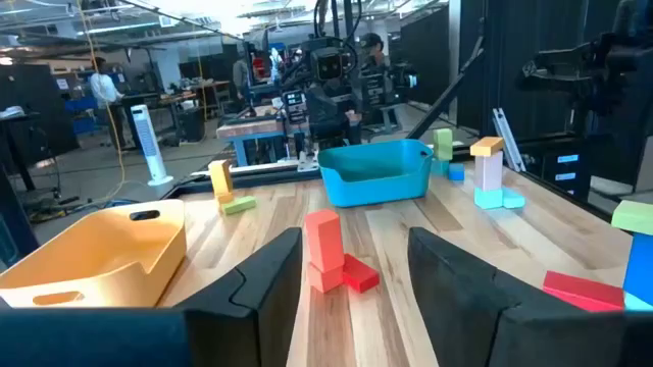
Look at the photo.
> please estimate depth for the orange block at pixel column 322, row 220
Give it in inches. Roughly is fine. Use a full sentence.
The orange block at pixel column 322, row 220 is at a depth of 14in.
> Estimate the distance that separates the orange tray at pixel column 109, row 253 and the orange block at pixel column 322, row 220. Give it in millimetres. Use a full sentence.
The distance from the orange tray at pixel column 109, row 253 to the orange block at pixel column 322, row 220 is 357mm.
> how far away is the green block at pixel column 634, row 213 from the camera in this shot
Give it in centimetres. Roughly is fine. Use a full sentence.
From the viewpoint of this photo, the green block at pixel column 634, row 213 is 26cm away.
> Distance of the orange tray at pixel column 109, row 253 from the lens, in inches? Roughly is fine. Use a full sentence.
The distance from the camera to the orange tray at pixel column 109, row 253 is 19in.
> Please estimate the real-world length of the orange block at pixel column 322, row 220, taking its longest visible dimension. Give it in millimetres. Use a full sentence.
The longest side of the orange block at pixel column 322, row 220 is approximately 69mm.
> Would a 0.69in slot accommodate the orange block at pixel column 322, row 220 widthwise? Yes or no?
No.
